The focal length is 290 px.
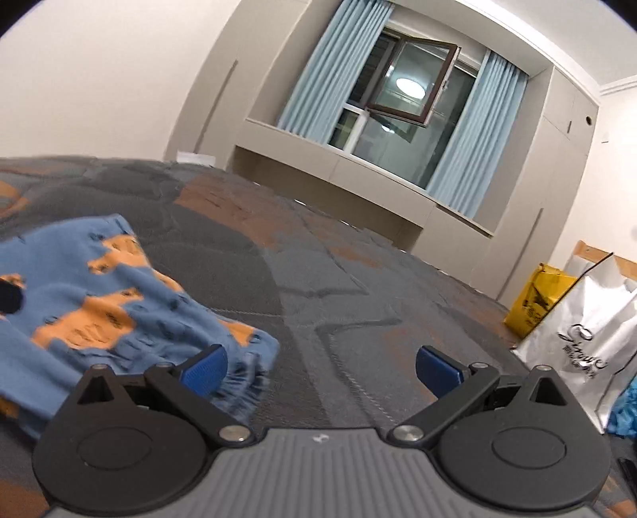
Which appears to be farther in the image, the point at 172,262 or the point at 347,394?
the point at 172,262

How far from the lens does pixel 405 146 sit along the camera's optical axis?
235.0 cm

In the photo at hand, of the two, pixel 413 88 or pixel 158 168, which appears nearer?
pixel 158 168

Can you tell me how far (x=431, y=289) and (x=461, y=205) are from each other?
159.4 centimetres

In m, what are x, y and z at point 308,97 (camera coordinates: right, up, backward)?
(-0.109, 1.386, -1.994)

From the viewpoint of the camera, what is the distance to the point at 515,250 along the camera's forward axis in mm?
1701

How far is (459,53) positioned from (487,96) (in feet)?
1.388

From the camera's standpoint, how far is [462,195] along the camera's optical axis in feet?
6.760

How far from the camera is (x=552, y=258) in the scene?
1.662 metres

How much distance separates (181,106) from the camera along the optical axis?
168.9 cm

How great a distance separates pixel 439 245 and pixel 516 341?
44.42 inches

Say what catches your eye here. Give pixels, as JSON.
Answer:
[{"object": "gathered waistband", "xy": [243, 379]}]

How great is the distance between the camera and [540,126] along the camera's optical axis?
1.443 metres

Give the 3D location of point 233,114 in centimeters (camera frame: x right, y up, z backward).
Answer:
(-58.5, 106.6, -168.0)

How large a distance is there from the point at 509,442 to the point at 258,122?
1.980 meters

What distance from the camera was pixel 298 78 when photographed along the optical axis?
6.586ft

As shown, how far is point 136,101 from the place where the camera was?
1.286 meters

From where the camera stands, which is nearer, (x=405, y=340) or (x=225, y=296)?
(x=225, y=296)
